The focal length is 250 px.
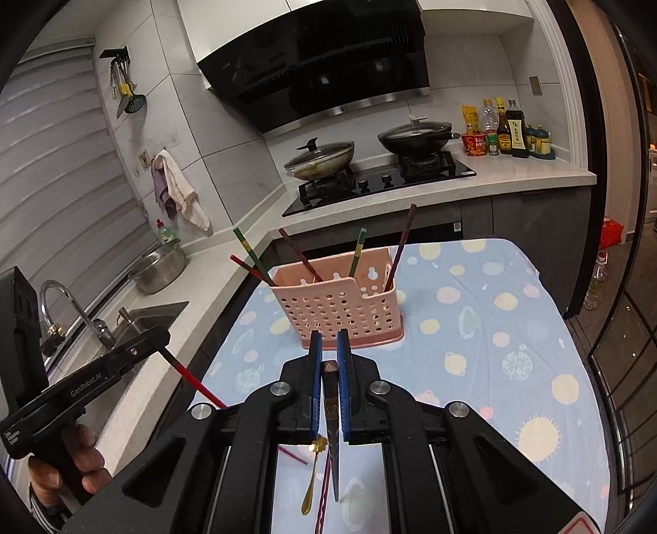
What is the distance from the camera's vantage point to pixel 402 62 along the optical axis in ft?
2.549

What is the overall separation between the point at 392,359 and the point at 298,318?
0.163 meters

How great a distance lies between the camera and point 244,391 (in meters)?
0.400

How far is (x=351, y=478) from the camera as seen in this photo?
238 mm

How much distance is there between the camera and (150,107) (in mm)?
650

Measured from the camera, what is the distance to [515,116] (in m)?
0.696

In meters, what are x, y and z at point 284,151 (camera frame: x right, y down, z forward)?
(-0.253, -0.689, 1.273)

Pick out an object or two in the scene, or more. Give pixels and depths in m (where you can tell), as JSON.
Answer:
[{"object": "pink basket", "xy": [341, 306], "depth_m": 0.371}, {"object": "counter", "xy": [527, 179], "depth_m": 0.605}, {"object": "brown chopstick", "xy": [330, 404]}]

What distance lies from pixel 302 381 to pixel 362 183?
2.949ft

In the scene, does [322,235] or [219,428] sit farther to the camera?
[322,235]

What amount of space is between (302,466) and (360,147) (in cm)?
132.2

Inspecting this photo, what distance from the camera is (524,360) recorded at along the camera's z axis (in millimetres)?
277

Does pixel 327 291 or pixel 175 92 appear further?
pixel 175 92

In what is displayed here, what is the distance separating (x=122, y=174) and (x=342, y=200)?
103.8 centimetres

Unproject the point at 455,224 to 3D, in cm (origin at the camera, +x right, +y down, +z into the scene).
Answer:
(42.1, -17.5, 77.4)

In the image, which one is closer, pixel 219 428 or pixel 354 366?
pixel 219 428

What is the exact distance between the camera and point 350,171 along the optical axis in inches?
43.53

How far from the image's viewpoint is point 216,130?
0.853 metres
